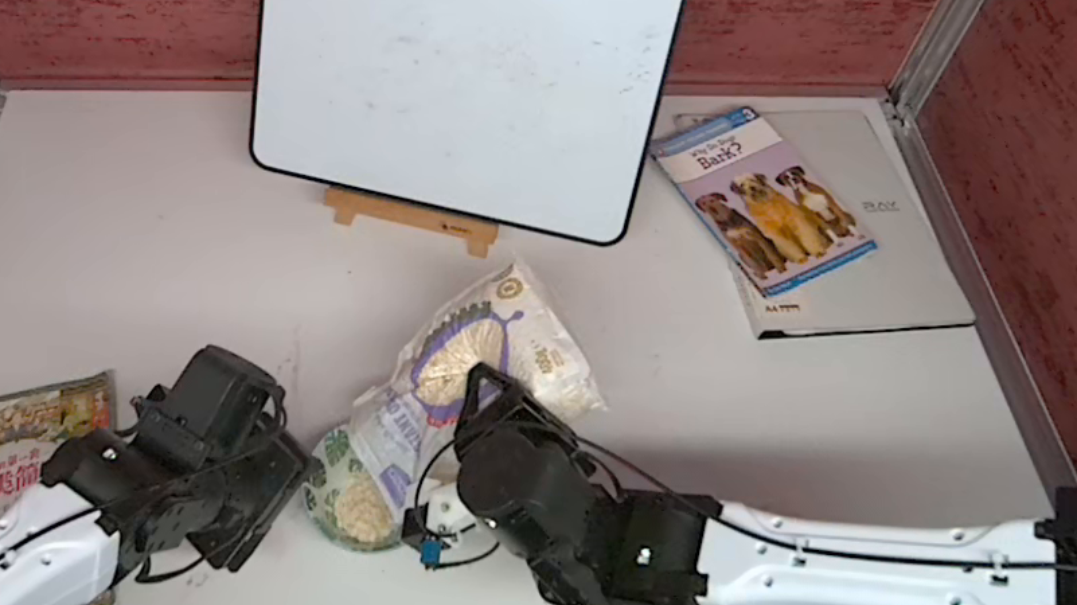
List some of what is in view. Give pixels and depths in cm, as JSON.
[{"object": "dog picture book", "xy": [787, 229], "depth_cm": 107.5}, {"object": "white board black frame", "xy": [518, 84], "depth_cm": 98.3}, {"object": "wooden easel stand", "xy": [477, 235], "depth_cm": 105.7}, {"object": "white A4 paper box", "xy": [909, 270], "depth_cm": 107.8}]
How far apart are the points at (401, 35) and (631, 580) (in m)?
0.574
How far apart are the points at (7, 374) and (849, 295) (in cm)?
88.0
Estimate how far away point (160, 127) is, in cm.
121.0
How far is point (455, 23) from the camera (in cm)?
95.3
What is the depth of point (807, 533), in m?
0.538
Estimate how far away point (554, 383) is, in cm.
73.6
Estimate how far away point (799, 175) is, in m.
1.116
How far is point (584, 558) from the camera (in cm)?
59.1
